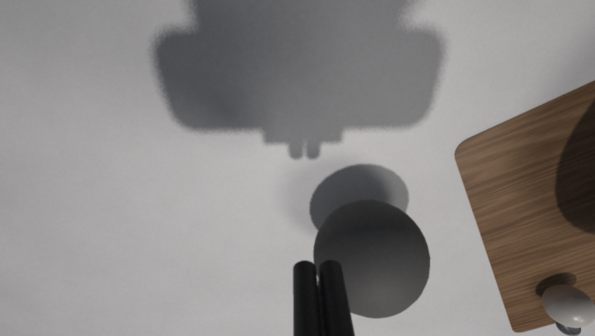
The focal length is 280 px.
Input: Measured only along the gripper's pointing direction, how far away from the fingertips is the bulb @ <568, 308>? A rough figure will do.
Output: Around 5 centimetres forward.
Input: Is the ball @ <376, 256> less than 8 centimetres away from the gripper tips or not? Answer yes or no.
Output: Yes
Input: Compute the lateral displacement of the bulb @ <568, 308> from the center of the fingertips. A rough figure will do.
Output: Roughly 17 centimetres right for the bulb @ <568, 308>.
